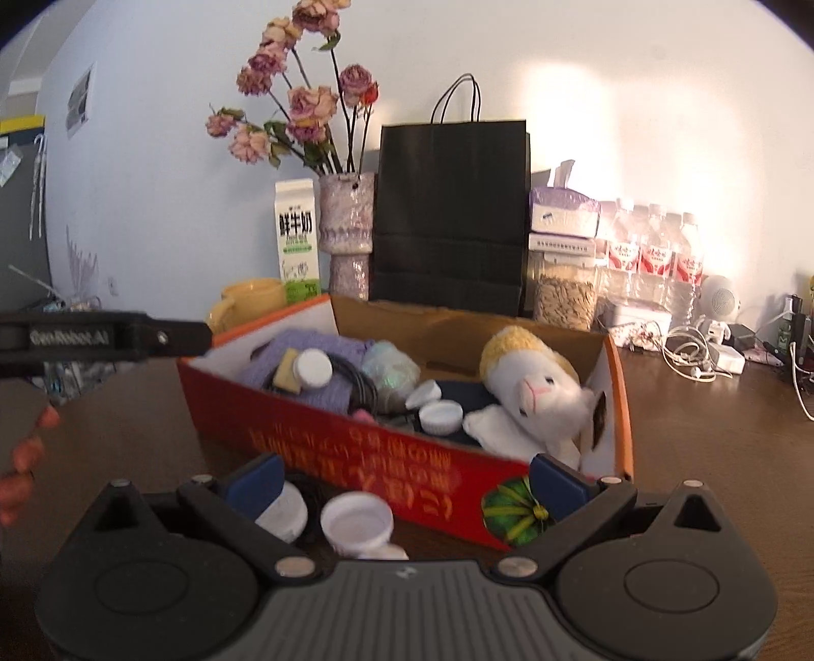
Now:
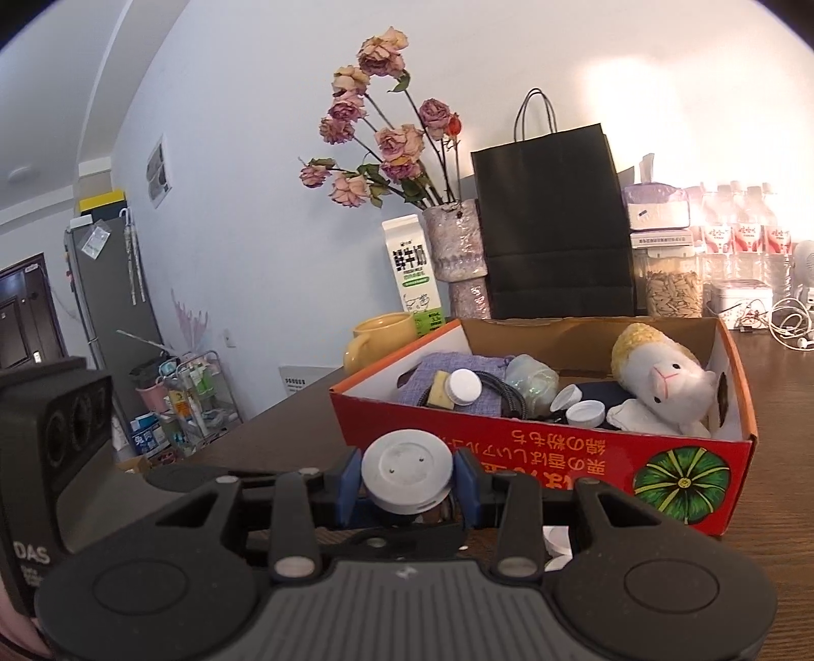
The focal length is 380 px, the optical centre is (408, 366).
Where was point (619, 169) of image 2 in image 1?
[535, 169]
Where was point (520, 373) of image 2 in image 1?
[377, 362]
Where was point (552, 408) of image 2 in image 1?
[408, 404]
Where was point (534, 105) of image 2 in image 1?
[462, 91]
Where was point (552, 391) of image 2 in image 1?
[410, 386]
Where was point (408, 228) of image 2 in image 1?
[300, 192]
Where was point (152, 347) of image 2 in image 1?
[40, 286]
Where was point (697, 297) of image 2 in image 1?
[589, 308]
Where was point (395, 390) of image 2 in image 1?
[246, 364]
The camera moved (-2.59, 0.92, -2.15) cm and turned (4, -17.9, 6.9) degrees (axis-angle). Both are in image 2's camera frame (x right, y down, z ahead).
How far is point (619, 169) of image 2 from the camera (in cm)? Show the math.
Same point in image 1: (535, 169)
Lens distortion: too large to triangulate
Depth by eye ≈ 52.4 cm
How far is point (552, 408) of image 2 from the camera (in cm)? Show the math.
Same point in image 1: (408, 404)
Lens distortion: too large to triangulate
Depth by eye ≈ 30.1 cm
